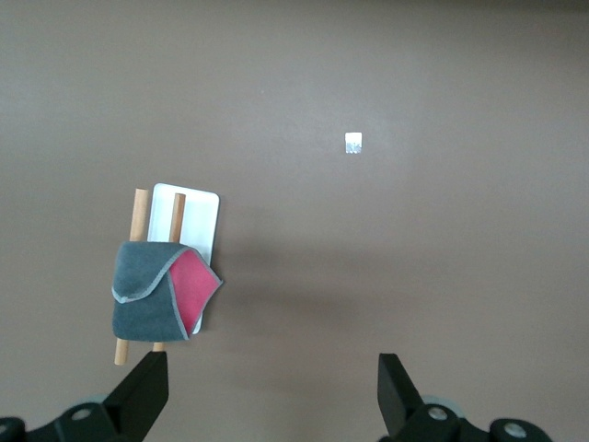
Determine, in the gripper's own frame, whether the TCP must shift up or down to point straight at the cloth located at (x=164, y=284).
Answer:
down
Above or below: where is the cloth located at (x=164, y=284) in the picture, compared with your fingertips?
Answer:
above
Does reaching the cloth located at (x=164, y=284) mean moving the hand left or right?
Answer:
left
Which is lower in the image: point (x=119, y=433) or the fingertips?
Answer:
point (x=119, y=433)
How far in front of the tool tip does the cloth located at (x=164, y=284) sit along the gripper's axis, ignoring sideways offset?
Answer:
0.300 m
